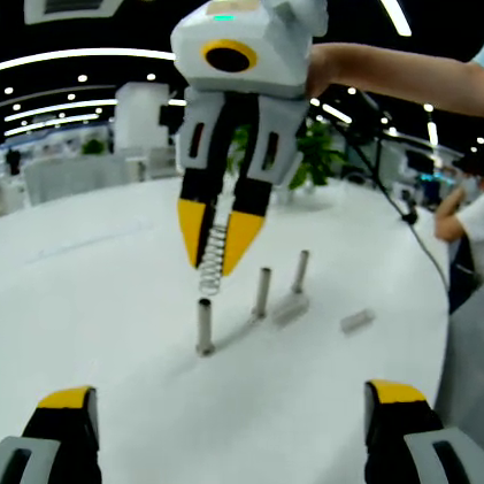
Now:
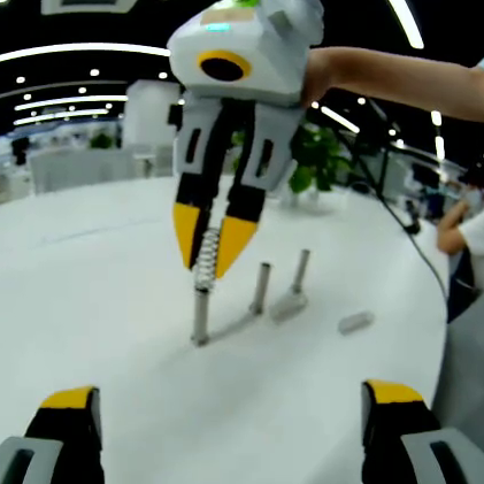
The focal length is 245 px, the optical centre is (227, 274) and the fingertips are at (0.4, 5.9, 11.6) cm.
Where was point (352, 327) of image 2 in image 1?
[354, 325]
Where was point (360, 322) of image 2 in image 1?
[362, 320]
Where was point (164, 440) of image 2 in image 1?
[173, 450]
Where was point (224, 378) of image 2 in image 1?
[230, 386]
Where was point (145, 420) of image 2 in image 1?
[153, 430]
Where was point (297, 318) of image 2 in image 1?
[300, 319]
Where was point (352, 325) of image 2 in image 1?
[354, 324]
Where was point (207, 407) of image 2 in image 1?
[215, 416]
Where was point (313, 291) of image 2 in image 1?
[314, 291]
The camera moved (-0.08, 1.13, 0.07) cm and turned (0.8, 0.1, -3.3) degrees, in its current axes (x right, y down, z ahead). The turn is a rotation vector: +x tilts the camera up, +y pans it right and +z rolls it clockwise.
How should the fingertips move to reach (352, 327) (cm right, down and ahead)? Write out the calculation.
Same point in image 1: (354, 325)
Lens distortion: too large to triangulate
Estimated depth ~ 24.7 cm
Right of the camera ~ 14.1 cm
Down from the camera ~ 5.9 cm
From the fingertips = (right, down, depth) - fingertips = (14.1, 5.9, 24.7) - (0.4, 5.9, 11.6) = (13.7, 0.0, 13.1) cm
Between the fingers? no
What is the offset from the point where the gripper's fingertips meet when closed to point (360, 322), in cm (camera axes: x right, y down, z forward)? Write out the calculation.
Same point in image 1: (362, 320)
Lens distortion: too large to triangulate
Estimated depth ~ 25.2 cm
Right of the camera ~ 15.5 cm
Down from the camera ~ 5.6 cm
From the fingertips = (right, down, depth) - fingertips = (15.5, 5.6, 25.2) - (0.4, 5.9, 11.6) = (15.1, -0.3, 13.6) cm
Between the fingers? no
